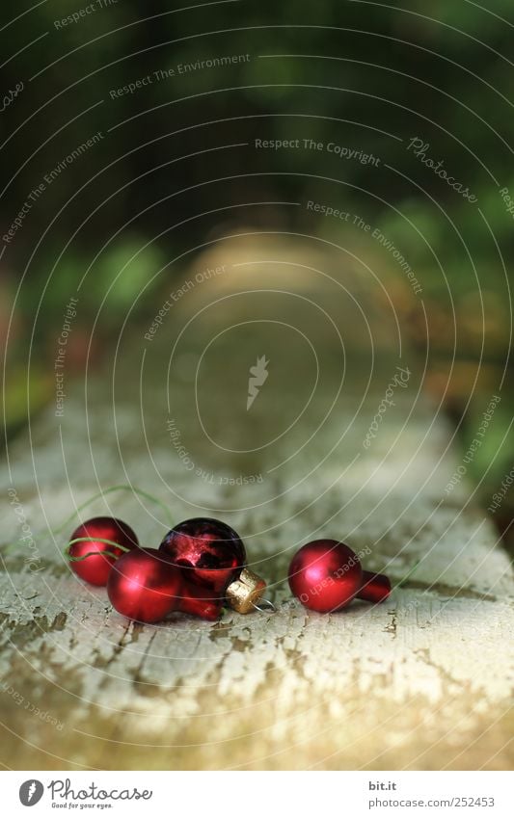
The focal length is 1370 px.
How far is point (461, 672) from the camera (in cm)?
44.4
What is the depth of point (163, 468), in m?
0.668
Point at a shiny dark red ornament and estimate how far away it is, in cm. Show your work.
Pixel: (155, 589)
Edges: (109, 574), (221, 610)
Apparent size = √((221 - 109)² + (610 - 574)²) = 118 px
Real size ≈ 4.0 cm
Depth = focal length · real size / apparent size = 1370 · 4.0 / 118 = 46.4 cm
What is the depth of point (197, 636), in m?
0.462
